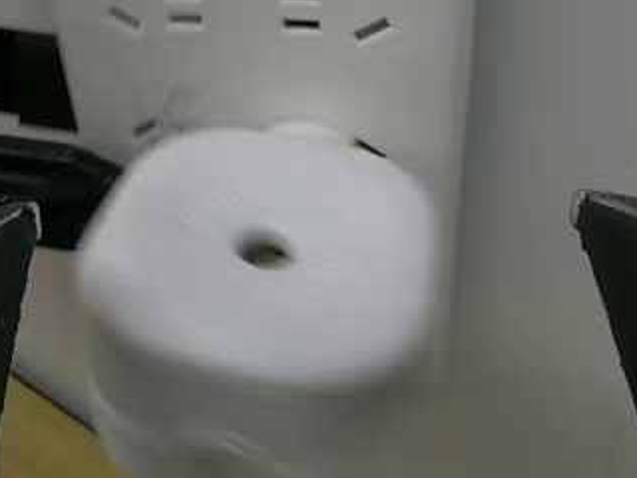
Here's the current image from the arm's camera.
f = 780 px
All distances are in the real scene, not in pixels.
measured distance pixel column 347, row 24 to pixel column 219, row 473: 8.2cm
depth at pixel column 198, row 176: 14.1cm
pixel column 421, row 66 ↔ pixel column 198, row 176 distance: 4.8cm
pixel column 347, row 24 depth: 14.7cm
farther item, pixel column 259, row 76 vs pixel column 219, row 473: pixel column 259, row 76
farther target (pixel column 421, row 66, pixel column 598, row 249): pixel column 421, row 66
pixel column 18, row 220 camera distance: 9.3cm
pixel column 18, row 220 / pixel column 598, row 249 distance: 7.3cm
